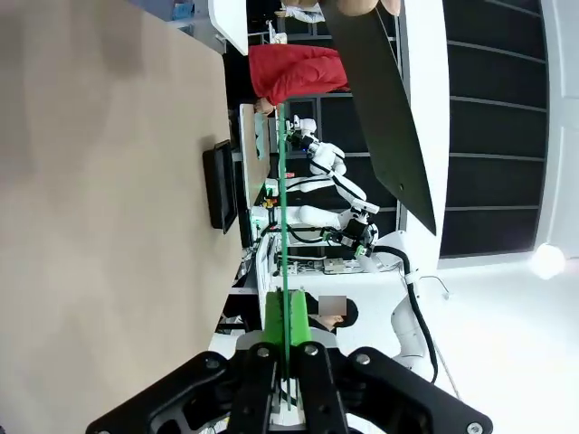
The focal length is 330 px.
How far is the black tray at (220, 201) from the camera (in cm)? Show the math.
Physical size ≈ 18.3 cm
Edge pixels: (216, 146), (226, 231)
Size in the image = √((226 − 216)² + (231 − 146)²) = 86 px
Distance = focal length × physical size ÷ size in the image = 330 × 18.3 ÷ 86 = 70.2 cm
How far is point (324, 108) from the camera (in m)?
4.475
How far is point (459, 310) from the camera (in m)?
3.968
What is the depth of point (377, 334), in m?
3.768
